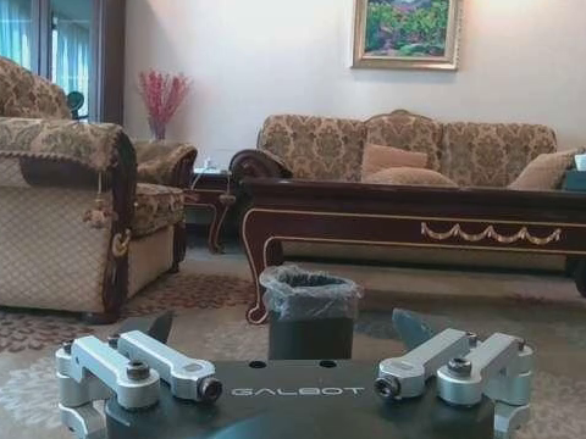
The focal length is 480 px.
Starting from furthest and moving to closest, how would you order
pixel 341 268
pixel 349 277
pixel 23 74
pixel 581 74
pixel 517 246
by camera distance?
pixel 581 74 → pixel 341 268 → pixel 349 277 → pixel 23 74 → pixel 517 246

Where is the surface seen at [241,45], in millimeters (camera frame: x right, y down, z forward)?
(-410, -1366, 3715)

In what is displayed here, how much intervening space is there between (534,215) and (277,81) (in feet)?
8.240

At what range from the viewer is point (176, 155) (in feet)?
7.572

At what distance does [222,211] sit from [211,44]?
154.7 centimetres

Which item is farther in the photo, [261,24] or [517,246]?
[261,24]

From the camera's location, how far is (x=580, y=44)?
3656 millimetres

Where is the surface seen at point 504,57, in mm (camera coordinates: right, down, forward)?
(1580, -1215, 3679)

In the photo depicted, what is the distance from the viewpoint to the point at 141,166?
2.264 meters

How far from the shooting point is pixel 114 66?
3.548 metres

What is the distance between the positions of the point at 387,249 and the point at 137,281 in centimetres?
140.8

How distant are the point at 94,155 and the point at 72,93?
7.759 ft

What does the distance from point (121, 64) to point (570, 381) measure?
139.14 inches

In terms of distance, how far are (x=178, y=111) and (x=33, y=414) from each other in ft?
10.092

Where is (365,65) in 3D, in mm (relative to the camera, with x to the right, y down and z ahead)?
(551, -1186, 3703)

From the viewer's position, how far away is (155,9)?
3.704 m

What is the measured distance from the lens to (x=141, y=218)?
1.747m

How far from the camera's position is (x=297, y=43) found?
370.5 cm

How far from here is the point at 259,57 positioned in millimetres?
3720

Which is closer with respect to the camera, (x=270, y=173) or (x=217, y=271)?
(x=217, y=271)

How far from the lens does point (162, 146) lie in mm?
2361

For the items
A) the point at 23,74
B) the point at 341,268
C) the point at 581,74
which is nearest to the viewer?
the point at 23,74

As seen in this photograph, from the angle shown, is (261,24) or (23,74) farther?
(261,24)
